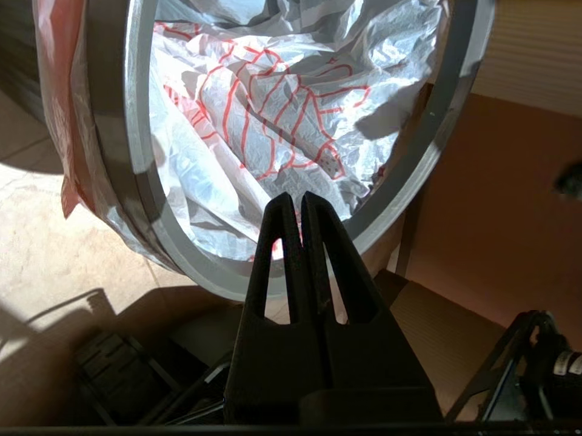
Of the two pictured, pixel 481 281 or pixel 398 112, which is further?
pixel 481 281

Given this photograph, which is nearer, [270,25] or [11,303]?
[270,25]

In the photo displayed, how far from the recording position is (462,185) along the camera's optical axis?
108.1 cm

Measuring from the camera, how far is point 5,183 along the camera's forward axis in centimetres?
36.8

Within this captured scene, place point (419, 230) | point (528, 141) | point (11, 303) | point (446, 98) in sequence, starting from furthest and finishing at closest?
point (419, 230) → point (528, 141) → point (11, 303) → point (446, 98)

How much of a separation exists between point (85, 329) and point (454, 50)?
0.53m

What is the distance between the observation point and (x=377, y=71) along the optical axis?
0.28 meters

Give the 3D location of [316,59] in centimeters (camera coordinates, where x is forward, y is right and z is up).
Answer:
(30.1, 1.8, 11.9)

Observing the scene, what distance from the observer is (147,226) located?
0.521ft

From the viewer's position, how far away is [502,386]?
1.424 feet

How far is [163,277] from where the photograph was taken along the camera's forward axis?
60.0 centimetres

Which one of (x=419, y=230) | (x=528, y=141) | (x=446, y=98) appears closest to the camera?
(x=446, y=98)

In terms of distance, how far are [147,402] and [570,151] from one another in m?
0.92

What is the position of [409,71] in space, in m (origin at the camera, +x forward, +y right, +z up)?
(0.265, 0.077, 0.096)

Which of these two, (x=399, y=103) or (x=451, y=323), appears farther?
(x=451, y=323)

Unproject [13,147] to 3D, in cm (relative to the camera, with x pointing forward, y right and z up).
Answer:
(36.3, -27.0, 6.9)

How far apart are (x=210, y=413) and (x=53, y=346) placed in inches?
9.81

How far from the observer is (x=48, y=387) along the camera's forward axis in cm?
50.2

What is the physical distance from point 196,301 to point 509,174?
2.582ft

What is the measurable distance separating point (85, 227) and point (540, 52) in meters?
0.67

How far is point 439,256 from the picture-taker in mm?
1269

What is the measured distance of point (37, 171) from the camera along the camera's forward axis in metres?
0.39

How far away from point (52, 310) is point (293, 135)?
15.23 inches
